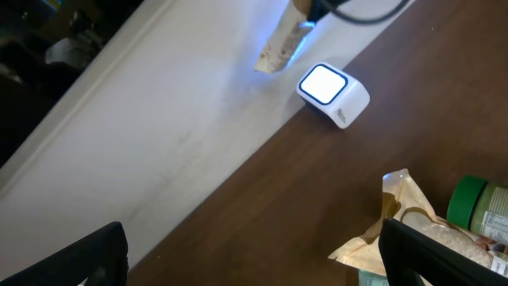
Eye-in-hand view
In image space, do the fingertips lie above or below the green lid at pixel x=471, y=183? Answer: The fingertips appear below the green lid at pixel x=471, y=183 in the shot.
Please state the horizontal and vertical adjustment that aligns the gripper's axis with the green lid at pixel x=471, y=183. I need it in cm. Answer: Go 26.0 cm to the right and 10.6 cm down.
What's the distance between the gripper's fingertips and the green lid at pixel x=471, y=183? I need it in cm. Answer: Looks like 33.5 cm.
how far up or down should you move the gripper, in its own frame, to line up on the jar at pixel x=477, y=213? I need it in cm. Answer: The up/down move of the end effector in its own frame that lines it up with the jar at pixel x=477, y=213 is 12.7 cm down.
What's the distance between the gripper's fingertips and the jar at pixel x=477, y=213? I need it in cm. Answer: Looks like 32.3 cm.
